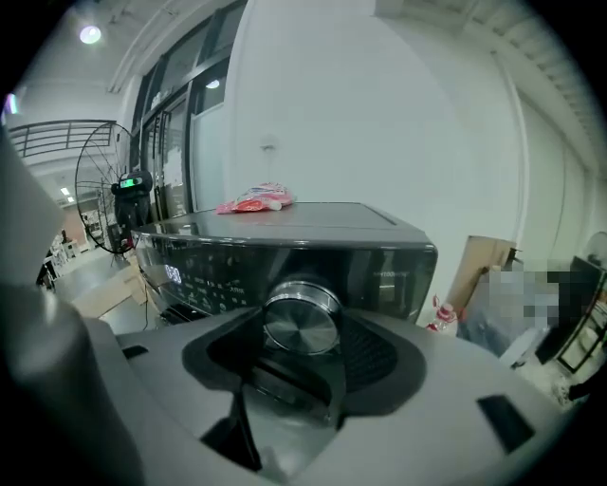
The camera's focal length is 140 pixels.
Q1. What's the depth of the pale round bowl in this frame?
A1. No pale round bowl in this image

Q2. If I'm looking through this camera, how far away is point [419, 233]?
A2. 10.4 centimeters

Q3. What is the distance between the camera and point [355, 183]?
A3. 73.4 centimeters

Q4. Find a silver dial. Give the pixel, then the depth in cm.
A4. [300, 321], 8.9 centimeters

